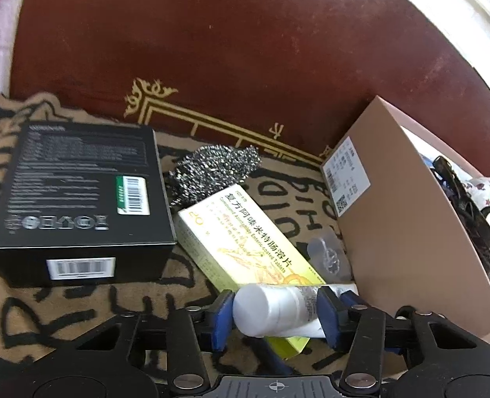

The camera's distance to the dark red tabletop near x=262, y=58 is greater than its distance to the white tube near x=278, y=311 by 5 inches.
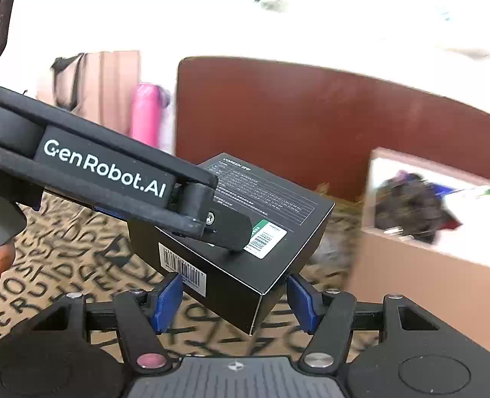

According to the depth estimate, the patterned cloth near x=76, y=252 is 13 inches from the camera.
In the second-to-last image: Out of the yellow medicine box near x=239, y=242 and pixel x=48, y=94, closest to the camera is the yellow medicine box near x=239, y=242.
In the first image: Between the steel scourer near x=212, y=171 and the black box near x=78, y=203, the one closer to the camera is the black box.
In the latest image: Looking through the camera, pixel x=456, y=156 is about 15 inches away.
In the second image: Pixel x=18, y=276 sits 10 inches from the camera.
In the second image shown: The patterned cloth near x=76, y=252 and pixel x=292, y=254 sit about 12 inches from each other.
